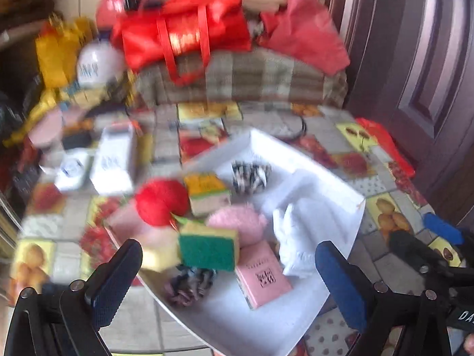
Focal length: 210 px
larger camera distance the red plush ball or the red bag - The red bag.
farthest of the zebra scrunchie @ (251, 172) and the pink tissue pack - The zebra scrunchie.
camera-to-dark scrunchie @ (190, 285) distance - 195 mm.
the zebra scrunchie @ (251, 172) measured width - 53 mm.
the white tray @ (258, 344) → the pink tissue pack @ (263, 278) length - 81 mm.
